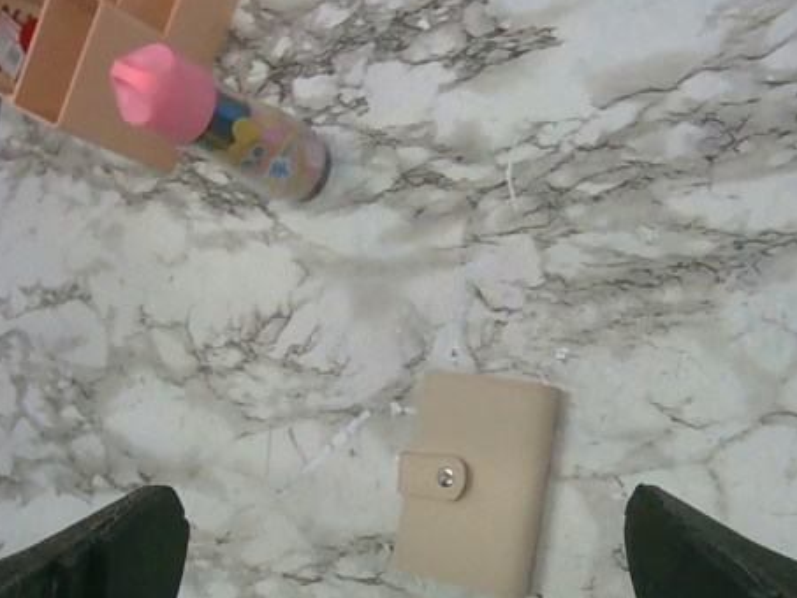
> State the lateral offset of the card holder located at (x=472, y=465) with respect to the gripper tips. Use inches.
Right 1.1 in
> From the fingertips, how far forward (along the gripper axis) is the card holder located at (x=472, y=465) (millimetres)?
140 mm
